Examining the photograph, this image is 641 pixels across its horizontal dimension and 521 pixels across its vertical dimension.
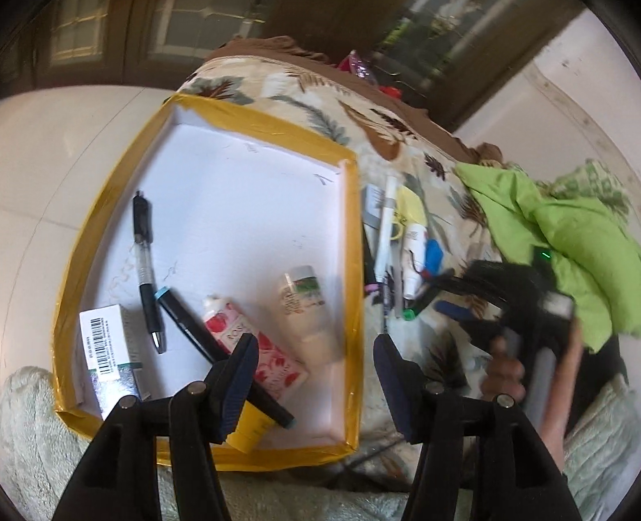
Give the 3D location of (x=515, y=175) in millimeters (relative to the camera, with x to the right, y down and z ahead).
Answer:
(442, -197, 422)

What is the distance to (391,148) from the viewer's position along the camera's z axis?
38.3cm

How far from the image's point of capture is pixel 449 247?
37.9cm

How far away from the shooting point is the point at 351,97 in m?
0.446

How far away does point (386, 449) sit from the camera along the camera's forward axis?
6.58 inches

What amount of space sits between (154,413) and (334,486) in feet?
0.593

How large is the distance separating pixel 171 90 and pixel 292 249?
1.146m

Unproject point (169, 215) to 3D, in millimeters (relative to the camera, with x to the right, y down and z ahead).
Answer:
(-133, -41, 193)

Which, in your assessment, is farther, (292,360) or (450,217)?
(450,217)

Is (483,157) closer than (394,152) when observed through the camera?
No

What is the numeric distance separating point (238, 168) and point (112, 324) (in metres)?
0.194

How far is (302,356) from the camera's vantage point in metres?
0.198

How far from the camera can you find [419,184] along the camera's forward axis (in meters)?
0.400

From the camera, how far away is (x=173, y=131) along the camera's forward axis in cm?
22.4

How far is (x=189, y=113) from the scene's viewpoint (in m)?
0.220

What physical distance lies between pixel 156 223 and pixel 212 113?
0.139 metres

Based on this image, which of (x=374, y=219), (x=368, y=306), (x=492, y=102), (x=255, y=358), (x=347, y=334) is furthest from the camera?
(x=492, y=102)

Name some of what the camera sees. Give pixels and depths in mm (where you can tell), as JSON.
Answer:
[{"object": "rose-print tube", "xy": [236, 327]}, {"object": "yellow-taped tray", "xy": [351, 261], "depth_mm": 232}, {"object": "clear pen", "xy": [144, 257]}, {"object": "small jar", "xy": [304, 298], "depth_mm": 189}]
